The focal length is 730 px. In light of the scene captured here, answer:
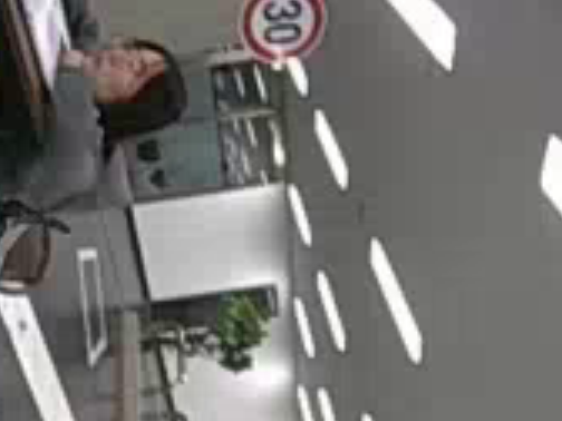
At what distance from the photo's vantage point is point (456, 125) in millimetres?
4477

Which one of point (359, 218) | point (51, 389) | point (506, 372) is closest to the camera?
point (506, 372)

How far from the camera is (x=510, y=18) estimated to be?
144.27 inches

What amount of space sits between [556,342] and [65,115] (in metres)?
2.806

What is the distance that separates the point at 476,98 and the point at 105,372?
4.721 metres

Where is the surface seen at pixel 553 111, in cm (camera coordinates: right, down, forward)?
(114.7, -41.5, 331.0)

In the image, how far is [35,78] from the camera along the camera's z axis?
4.254 ft

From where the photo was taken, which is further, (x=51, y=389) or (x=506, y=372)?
(x=51, y=389)

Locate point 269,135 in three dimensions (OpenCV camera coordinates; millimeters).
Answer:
(-214, -1082, 10757)

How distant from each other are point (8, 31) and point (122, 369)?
734.2cm

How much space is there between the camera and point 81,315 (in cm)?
649.0

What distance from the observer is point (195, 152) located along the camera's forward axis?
10.611 meters

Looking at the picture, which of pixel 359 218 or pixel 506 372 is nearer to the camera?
pixel 506 372

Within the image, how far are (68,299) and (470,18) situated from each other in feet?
12.627

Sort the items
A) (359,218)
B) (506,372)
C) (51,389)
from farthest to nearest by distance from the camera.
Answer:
(359,218) → (51,389) → (506,372)

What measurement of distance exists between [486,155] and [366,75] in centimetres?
251.6

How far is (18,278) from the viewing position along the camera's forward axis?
2183 millimetres

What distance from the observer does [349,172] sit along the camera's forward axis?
7.373 meters

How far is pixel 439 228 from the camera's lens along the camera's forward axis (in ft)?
16.268

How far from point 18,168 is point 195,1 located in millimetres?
5407

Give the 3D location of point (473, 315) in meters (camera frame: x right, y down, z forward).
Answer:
(1.139, 0.644, 4.525)

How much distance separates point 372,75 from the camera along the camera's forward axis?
6196 millimetres
